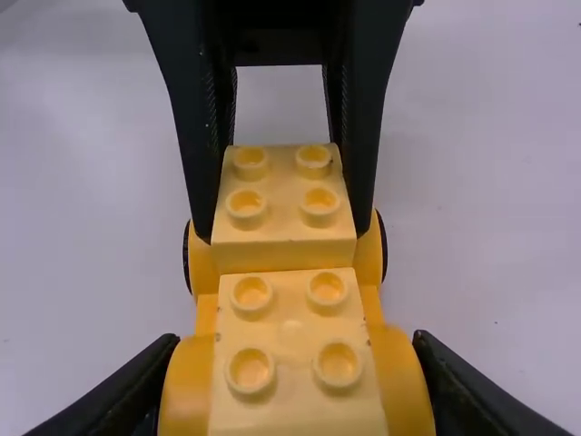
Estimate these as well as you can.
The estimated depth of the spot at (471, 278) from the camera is 12.7 cm.
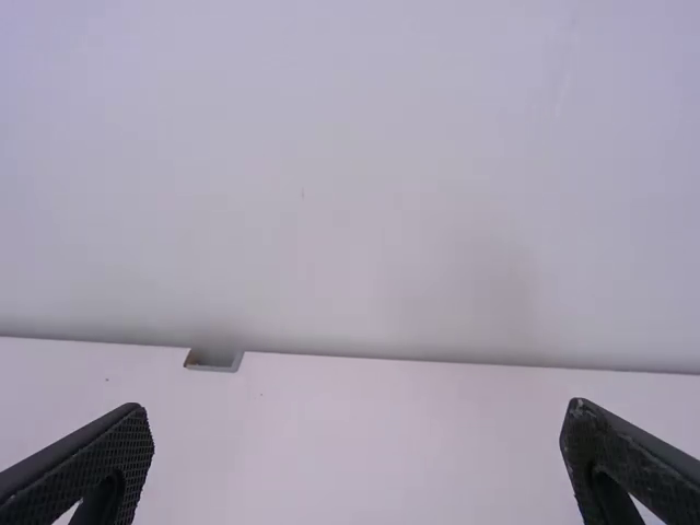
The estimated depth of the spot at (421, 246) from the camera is 42.8 cm.
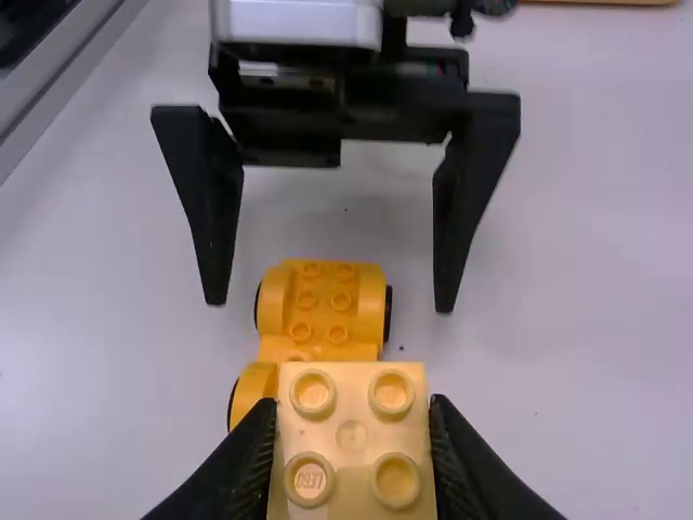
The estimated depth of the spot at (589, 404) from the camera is 18.5 cm.
